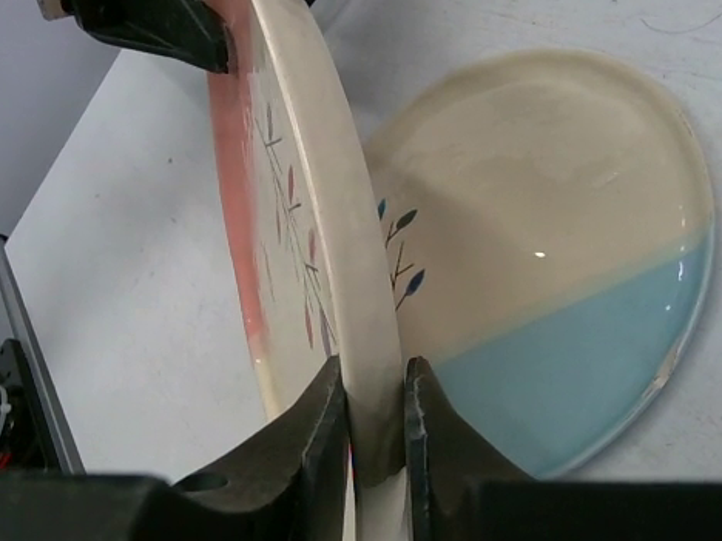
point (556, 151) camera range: 26.2 centimeters.
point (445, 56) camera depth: 34.4 centimeters.
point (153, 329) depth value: 44.5 centimeters.
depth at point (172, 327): 42.9 centimeters.
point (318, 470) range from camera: 8.0 centimeters.
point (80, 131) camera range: 69.7 centimeters.
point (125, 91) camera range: 65.1 centimeters.
